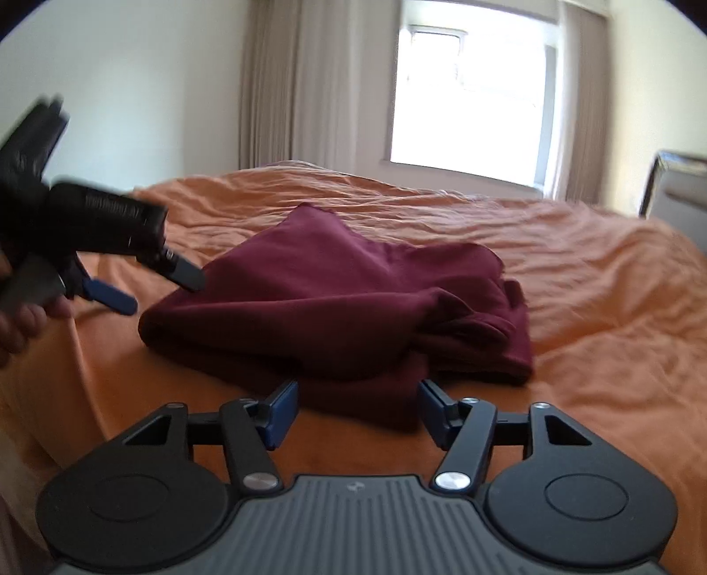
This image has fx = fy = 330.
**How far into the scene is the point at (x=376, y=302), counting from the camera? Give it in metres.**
0.191

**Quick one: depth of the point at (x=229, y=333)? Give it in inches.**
6.9

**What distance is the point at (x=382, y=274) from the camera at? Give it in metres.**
0.284

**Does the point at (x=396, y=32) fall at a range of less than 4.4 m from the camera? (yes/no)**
Yes.

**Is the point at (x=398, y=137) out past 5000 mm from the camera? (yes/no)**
No.

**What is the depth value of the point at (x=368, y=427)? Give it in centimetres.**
17.4

